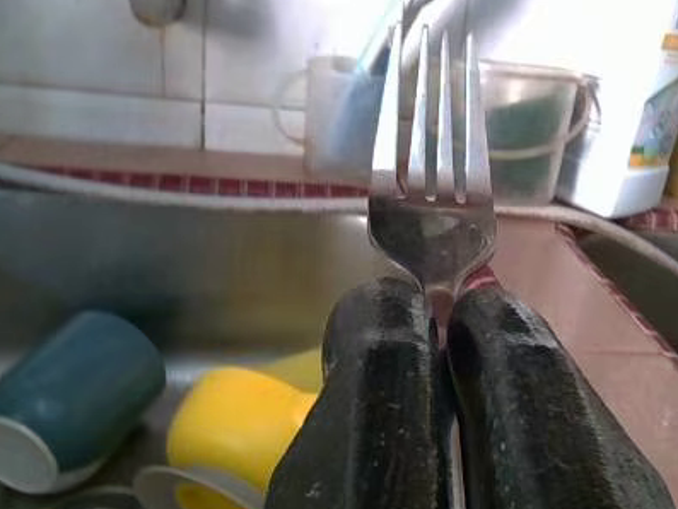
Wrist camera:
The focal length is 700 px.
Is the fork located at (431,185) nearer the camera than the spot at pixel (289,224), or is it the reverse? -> The fork located at (431,185)
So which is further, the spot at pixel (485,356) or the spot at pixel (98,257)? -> The spot at pixel (98,257)
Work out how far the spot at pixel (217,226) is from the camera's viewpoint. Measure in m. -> 0.458 metres
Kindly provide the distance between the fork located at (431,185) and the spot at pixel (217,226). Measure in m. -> 0.339 metres
